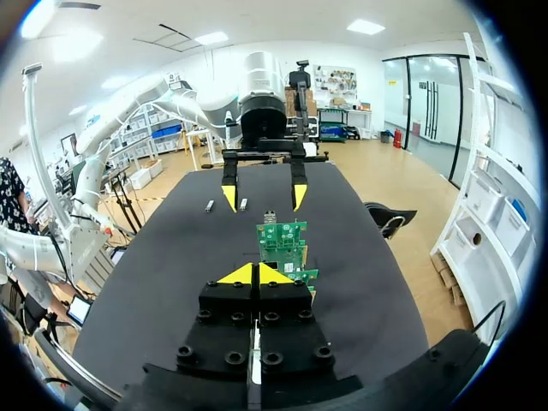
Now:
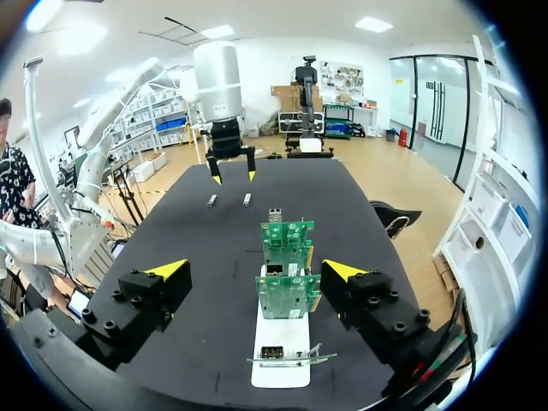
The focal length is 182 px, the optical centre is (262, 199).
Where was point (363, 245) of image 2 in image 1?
[357, 245]
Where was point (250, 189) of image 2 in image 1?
[246, 194]
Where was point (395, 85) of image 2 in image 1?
[388, 86]
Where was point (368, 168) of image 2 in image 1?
[363, 170]
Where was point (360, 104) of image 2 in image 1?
[353, 107]
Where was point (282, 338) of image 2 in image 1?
hidden
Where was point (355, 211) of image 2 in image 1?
[349, 213]
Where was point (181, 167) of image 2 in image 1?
[177, 174]
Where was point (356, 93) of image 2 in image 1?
[350, 96]
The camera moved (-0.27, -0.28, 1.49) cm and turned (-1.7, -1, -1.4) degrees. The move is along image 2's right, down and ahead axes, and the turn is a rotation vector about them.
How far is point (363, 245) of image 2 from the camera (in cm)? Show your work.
Match in image 1: (357, 245)
Lens distortion: too large to triangulate
Estimated depth ≈ 33.9 cm
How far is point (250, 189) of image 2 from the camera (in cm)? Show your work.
Match in image 1: (246, 194)
Lens distortion: small
Without the rotation = (246, 194) rotated by (1.7, 1, 1.4) degrees = (249, 188)
Parallax in x = 249 − 250 = -1 px, too small to triangulate
Estimated depth ≈ 57.1 cm
